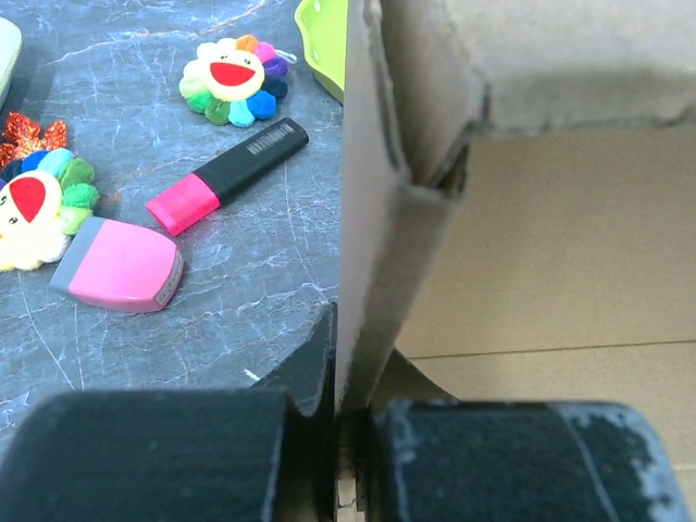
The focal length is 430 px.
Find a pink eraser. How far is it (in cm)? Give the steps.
Position in the image: (122, 266)
Endpoints: (68, 249), (176, 285)
Size in pixels = √((176 − 68)² + (285 − 249)²) = 114 px
Actual size ≈ 5.5 cm
Distance = focal length × actual size / size in pixels = 430 × 5.5 / 114 = 20.7 cm
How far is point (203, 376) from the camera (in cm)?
21.0
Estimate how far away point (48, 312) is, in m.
0.22
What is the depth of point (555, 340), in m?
0.21
